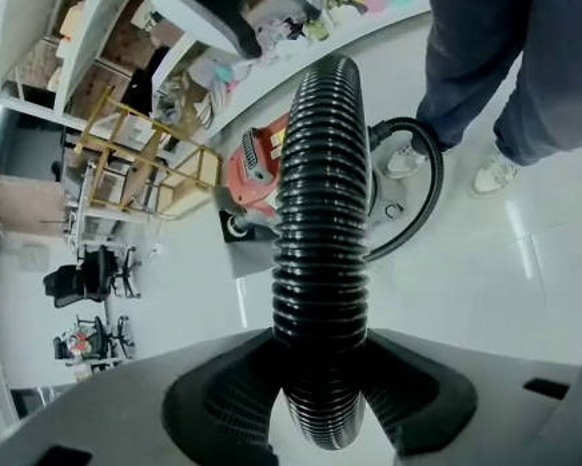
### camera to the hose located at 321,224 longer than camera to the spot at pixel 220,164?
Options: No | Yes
No

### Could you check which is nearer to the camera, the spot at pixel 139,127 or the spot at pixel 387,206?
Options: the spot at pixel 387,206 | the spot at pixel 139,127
the spot at pixel 387,206

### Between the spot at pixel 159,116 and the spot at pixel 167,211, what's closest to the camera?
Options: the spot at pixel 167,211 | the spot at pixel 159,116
the spot at pixel 159,116

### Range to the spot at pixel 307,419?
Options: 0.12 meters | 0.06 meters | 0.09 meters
0.09 meters

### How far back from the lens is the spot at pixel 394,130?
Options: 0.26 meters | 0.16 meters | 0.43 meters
0.43 meters

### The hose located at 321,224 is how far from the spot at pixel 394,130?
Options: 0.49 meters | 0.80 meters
0.49 meters

